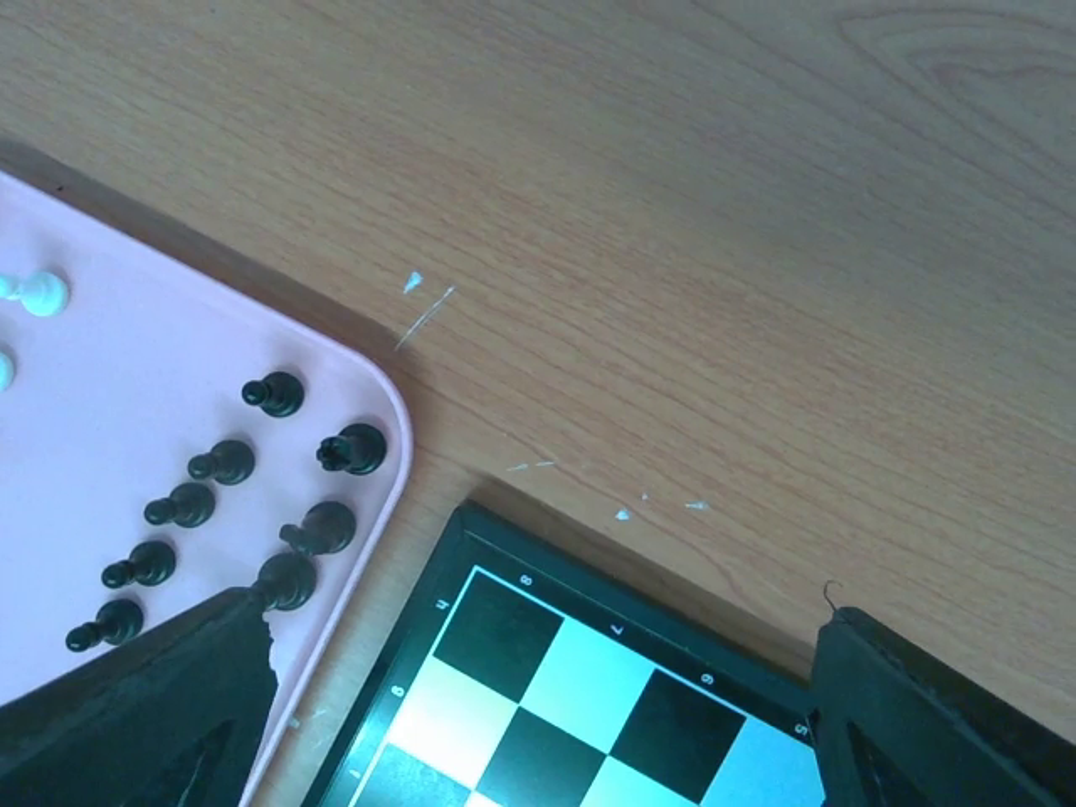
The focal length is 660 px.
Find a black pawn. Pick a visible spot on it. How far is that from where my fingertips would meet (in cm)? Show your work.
Where the fingertips would meet: at (546, 636), depth ~ 9.5 cm
Black pawn: at (152, 564), depth ~ 22.4 cm
Ahead = object depth - fingertip depth = 22.4 - 9.5 = 12.9 cm
Right of the fingertips ~ -13.4 cm
Down from the fingertips ~ 2.2 cm
Straight-line distance = sqrt(ahead**2 + right**2 + down**2) = sqrt(12.9**2 + (-13.4)**2 + 2.2**2) = 18.7 cm
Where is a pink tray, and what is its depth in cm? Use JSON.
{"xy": [128, 379], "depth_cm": 23.3}
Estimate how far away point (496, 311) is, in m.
0.224
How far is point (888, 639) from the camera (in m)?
0.085
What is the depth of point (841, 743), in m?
0.090
